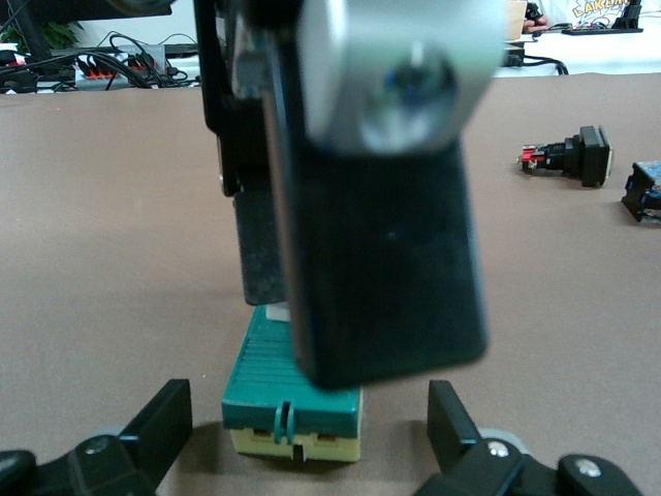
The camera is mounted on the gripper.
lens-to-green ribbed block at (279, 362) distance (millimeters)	137
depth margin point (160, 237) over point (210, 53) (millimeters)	159
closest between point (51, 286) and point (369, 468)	point (369, 468)
